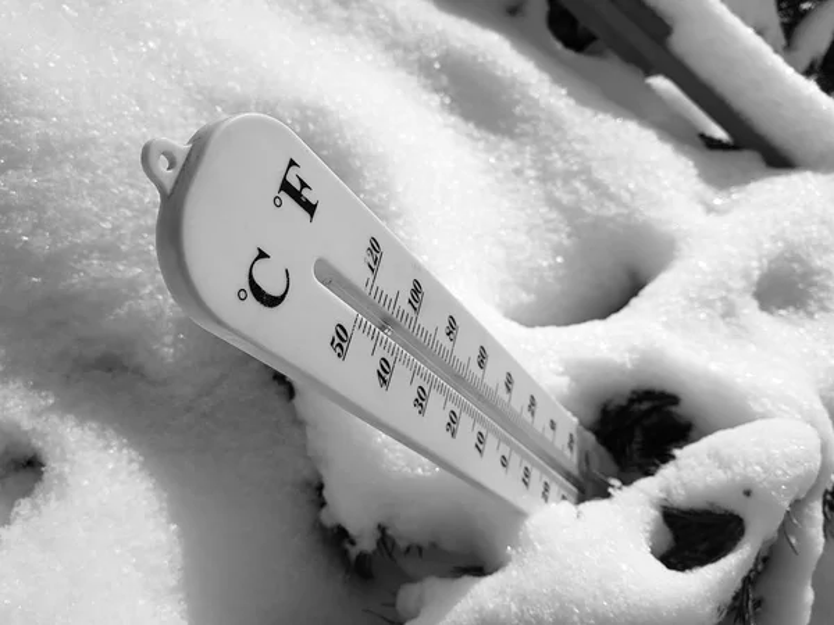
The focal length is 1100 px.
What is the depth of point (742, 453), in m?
0.280
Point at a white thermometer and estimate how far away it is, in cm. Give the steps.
Position in the image: (355, 310)
Opposite edges: (146, 147), (584, 497)
Size in the image = sqrt((584 - 146)^2 + (497 - 147)^2) = 561 px
Actual size ≈ 11.0 cm
Distance from the camera = focal length * actual size / size in the image = 1100 * 11.0 / 561 = 21.6 cm
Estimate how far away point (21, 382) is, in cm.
27.9
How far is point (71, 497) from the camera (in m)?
0.266
